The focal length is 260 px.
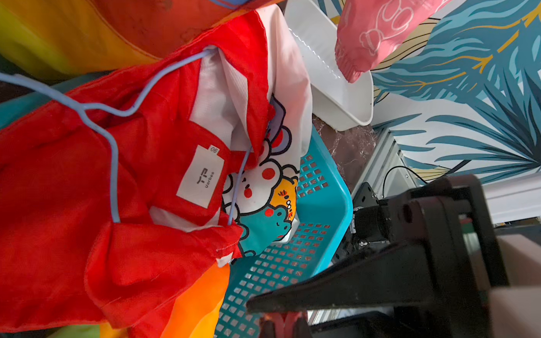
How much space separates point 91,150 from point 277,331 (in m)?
0.175

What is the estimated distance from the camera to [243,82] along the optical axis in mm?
252

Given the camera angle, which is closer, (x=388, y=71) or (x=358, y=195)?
(x=358, y=195)

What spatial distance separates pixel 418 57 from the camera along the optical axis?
568 mm

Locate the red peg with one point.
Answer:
(286, 336)

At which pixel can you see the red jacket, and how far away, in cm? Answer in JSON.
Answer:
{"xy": [36, 213], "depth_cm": 18.6}

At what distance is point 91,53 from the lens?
0.174 meters

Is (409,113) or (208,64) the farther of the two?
(409,113)

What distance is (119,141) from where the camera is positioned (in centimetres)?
19.3

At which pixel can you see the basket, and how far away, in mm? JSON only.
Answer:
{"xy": [318, 199], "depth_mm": 356}

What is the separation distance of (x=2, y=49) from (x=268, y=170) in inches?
8.41

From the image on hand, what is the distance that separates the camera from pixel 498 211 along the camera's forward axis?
0.330m

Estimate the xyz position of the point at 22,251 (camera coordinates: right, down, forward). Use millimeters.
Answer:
(-169, 53, 184)

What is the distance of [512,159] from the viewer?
1.857ft

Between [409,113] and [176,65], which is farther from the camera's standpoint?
[409,113]

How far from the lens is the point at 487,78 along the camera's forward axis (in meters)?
0.515

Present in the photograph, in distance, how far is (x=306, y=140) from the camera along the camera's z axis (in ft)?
0.977

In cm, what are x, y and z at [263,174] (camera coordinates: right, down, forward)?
(-0.7, 0.7, 27.8)

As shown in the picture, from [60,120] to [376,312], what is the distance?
0.761 ft

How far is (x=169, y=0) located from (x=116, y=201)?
123 millimetres
